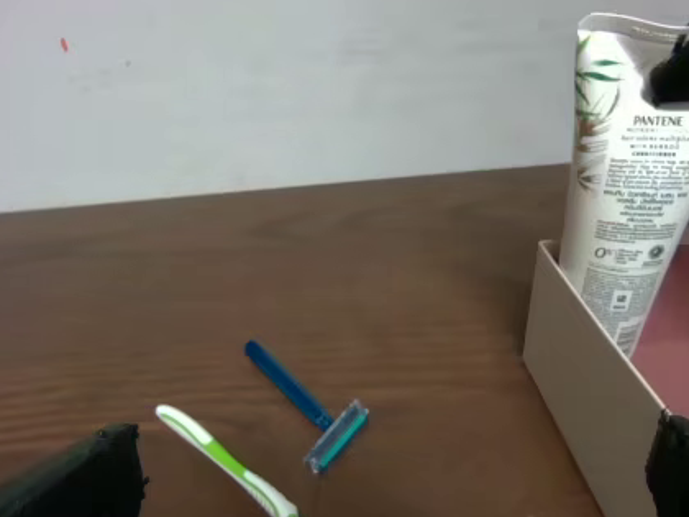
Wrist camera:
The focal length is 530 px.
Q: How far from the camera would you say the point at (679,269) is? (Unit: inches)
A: About 12.7 in.
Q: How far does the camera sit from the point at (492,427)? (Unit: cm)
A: Roughly 30.6 cm from the viewpoint.
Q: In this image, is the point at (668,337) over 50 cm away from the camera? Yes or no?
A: No.
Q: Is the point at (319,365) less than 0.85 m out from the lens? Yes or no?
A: Yes.
